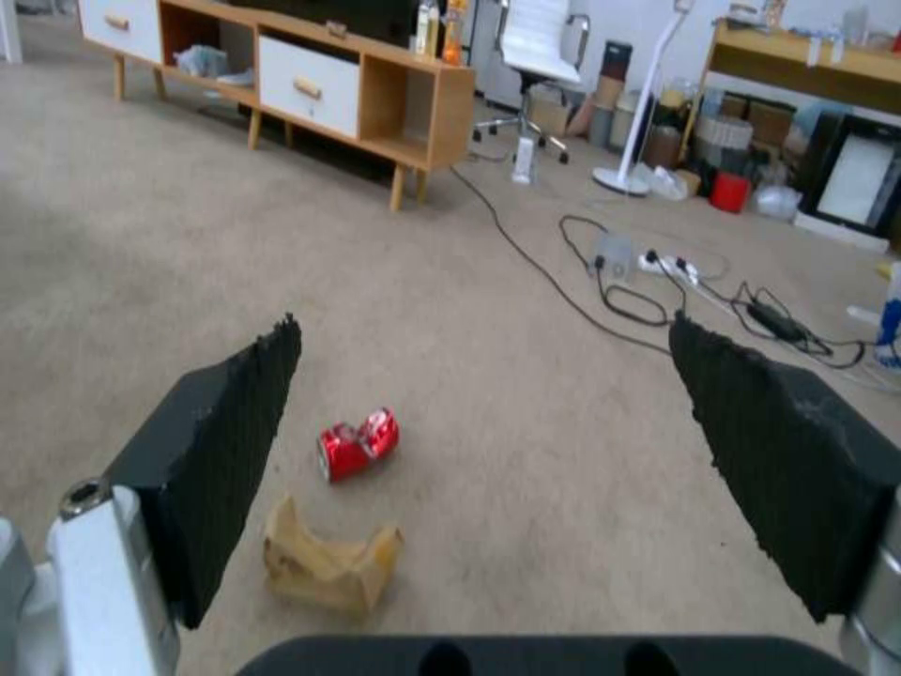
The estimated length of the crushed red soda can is 5.0 inches.
